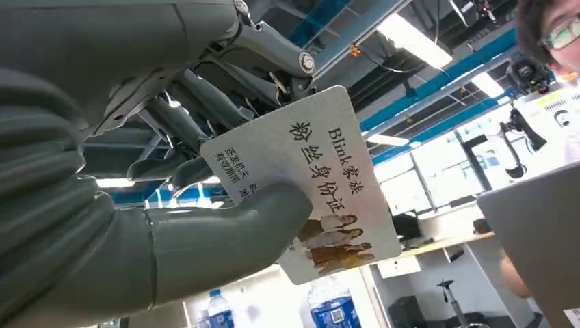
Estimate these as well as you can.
### How far back from the lens is pixel column 399, row 263?
~229.8 cm.

### What depth would a depth sensor at the camera report for pixel column 216, row 296?
~84.2 cm.

### Checking: how far is pixel column 555, row 311 from pixel column 216, row 296?
~80.2 cm.

### Is it pixel column 168, row 191 or pixel column 537, row 249 that's farther from the camera?
Pixel column 168, row 191.

